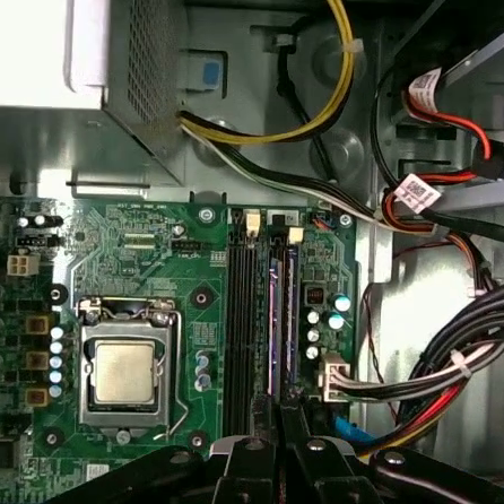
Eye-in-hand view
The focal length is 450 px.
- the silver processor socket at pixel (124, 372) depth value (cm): 22.6
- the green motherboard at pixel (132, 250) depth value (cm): 23.2
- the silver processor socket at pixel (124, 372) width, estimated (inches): 2.0
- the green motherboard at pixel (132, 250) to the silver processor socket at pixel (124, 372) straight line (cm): 6.2
